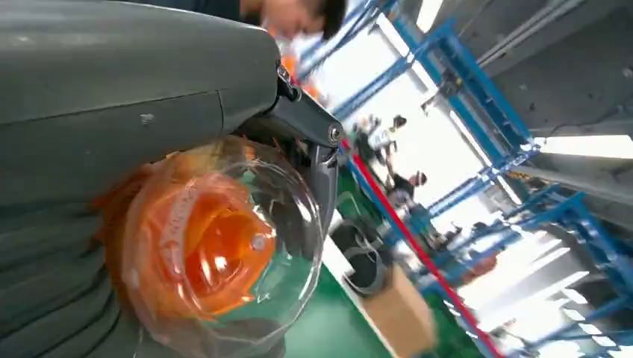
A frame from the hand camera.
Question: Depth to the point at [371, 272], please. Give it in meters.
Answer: approx. 0.981 meters

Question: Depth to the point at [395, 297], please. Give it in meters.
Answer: approx. 0.962 meters

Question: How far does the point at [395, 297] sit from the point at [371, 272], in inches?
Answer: approx. 4.1 inches

